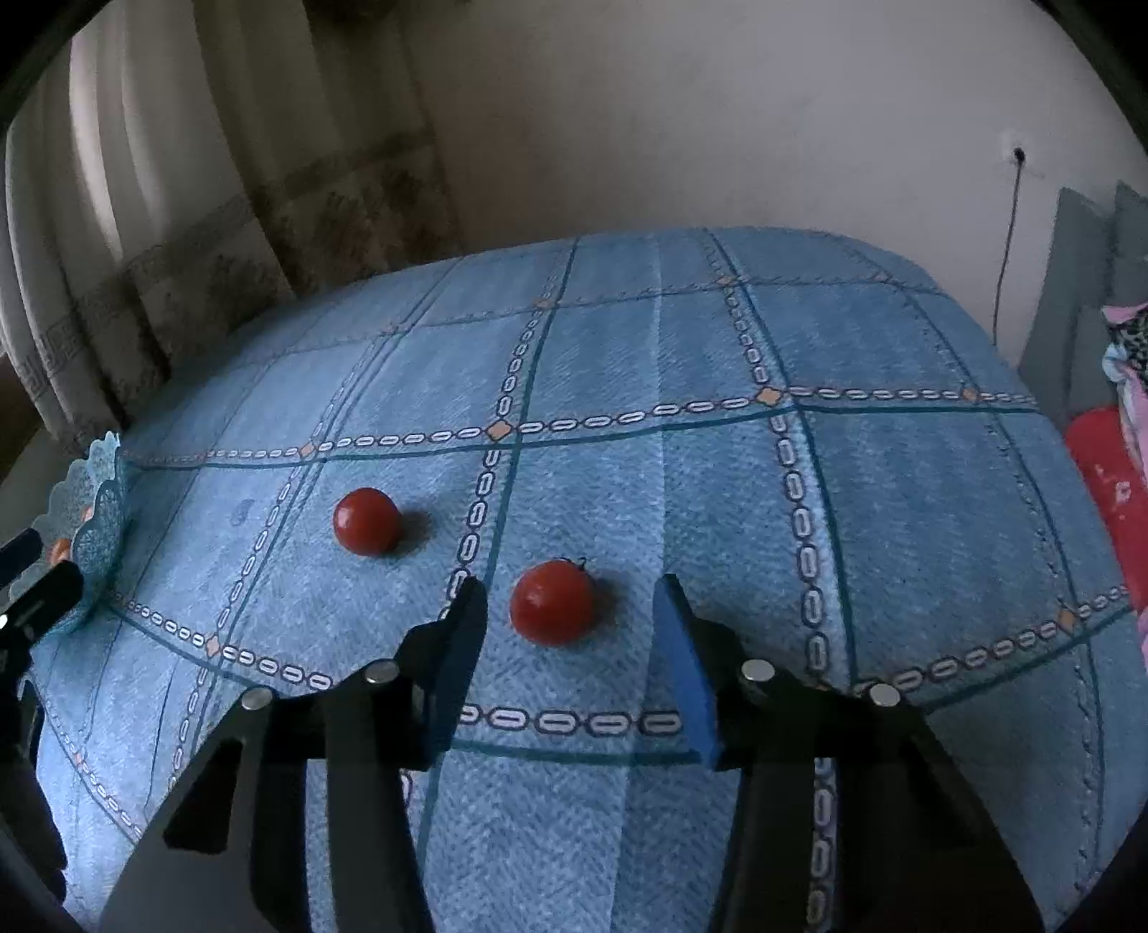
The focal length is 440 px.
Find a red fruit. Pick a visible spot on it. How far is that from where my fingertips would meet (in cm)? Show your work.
Where the fingertips would meet: at (573, 596), depth ≈ 12.9 cm
Red fruit: at (552, 601), depth ≈ 12.7 cm
Ahead = object depth − fingertip depth = 12.7 − 12.9 = -0.2 cm
Right of the fingertips ≈ -0.6 cm
Down from the fingertips ≈ 0.1 cm
Distance = √(ahead² + right² + down²) = √((-0.2)² + (-0.6)² + 0.1²) = 0.6 cm
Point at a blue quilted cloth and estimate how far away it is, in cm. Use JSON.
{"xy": [775, 419], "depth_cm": 17.5}
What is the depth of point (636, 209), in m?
0.900
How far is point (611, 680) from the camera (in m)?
0.125
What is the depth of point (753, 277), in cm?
26.6
